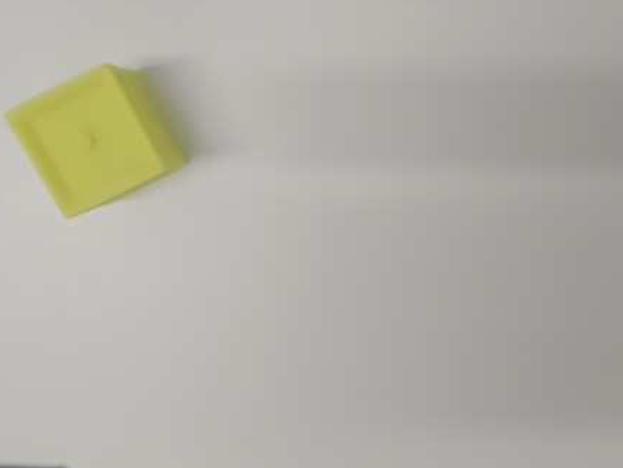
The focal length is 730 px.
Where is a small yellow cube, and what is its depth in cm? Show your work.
Pixel: (93, 135)
Edges: (36, 168), (155, 107)
Apparent span = sqrt((155 - 36)^2 + (168 - 107)^2) = 134 px
Physical span: about 6.5 cm
Distance from the camera = focal length * physical span / apparent span = 730 * 6.5 / 134 = 35.4 cm
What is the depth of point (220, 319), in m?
0.418
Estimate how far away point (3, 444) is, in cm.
43.3
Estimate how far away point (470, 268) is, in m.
0.414
